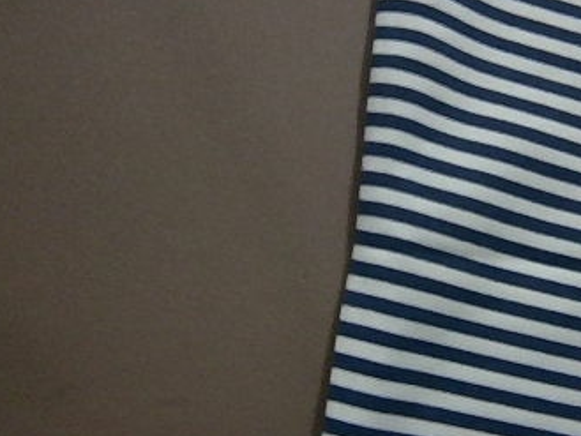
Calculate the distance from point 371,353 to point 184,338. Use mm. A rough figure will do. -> They're about 38 mm apart.
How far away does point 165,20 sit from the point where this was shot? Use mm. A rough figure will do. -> Estimated at 173 mm.
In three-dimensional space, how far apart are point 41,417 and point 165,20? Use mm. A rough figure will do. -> I'd say 82 mm.
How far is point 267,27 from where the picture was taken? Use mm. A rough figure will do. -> Somewhere near 174 mm.
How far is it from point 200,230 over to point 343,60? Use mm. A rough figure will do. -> 47 mm or so.
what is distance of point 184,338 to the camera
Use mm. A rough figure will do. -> 168 mm, roughly.
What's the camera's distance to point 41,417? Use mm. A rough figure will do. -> 165 mm, roughly.
